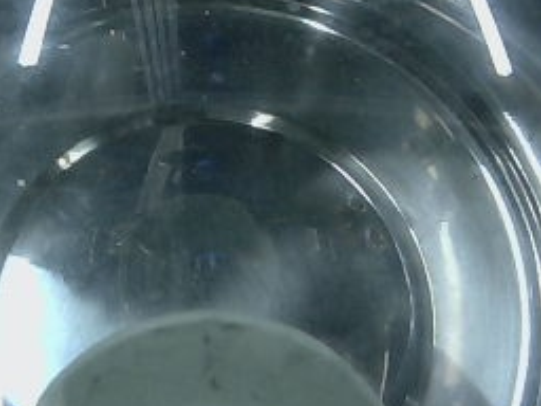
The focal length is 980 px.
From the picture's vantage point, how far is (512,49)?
21.0 centimetres

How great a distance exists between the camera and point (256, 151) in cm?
28.6

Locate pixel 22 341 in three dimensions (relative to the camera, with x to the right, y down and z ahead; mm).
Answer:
(-73, 41, 288)

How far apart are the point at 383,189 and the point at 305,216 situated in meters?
0.025

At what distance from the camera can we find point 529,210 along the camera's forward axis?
0.832 feet

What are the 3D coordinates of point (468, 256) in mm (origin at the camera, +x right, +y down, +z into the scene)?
(55, 15, 281)

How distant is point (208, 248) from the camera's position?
296 mm

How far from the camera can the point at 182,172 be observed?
287 mm

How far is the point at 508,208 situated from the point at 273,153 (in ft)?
0.221

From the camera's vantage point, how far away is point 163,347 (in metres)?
0.163

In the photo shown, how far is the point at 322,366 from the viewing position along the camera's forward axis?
168 mm

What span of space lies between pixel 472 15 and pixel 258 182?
100mm

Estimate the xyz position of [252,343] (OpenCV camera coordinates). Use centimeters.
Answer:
(-0.3, 2.3, 16.5)

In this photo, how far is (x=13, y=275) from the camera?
28.4 centimetres

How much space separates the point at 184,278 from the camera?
0.974 feet

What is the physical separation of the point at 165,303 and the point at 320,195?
0.057 meters
